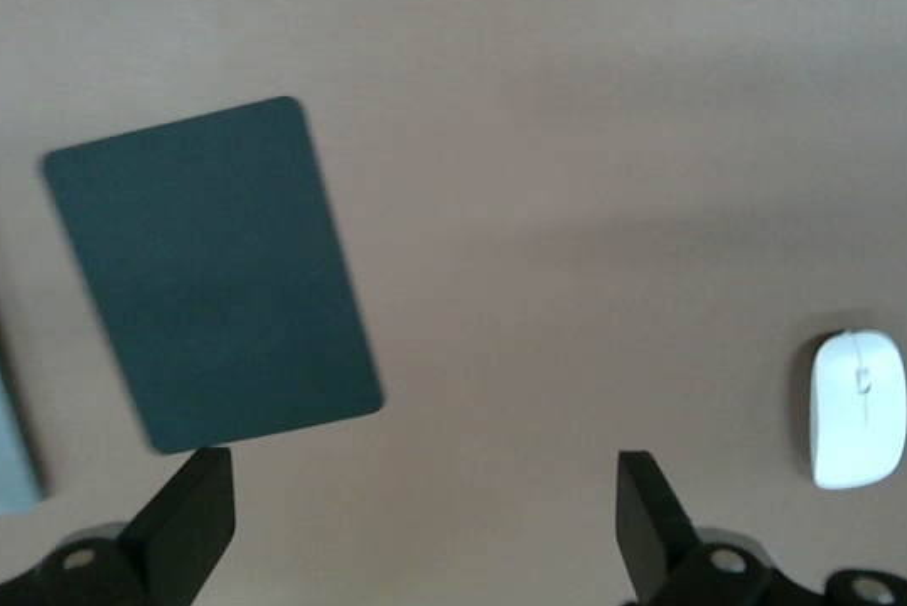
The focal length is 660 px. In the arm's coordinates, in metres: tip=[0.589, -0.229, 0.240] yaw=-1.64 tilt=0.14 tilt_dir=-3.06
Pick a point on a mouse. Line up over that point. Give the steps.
Mouse: pixel (857, 409)
Spot straight below the gripper: (440, 251)
Gap right in the picture: about 0.263 m
Gap up in the picture: about -0.107 m
Picture right, in the arm's axes = (cos(yaw), sin(yaw)) = (cos(-1.64), sin(-1.64)) = (-0.069, -0.998)
Picture up, in the arm's axes = (-sin(yaw), cos(yaw)) = (0.998, -0.069)
Move = gap right * picture right + gap up * picture up = 0.263 * (-0.069, -0.998) + (-0.107) * (0.998, -0.069) = (-0.125, -0.255) m
Target = tip + move = (0.589, -0.229) + (-0.125, -0.255) = (0.464, -0.484) m
Length of the move = sqrt((-0.125)^2 + (-0.255)^2) = 0.284 m
Already lined up (within 0.02 m)? 0.284 >= 0.02, so no
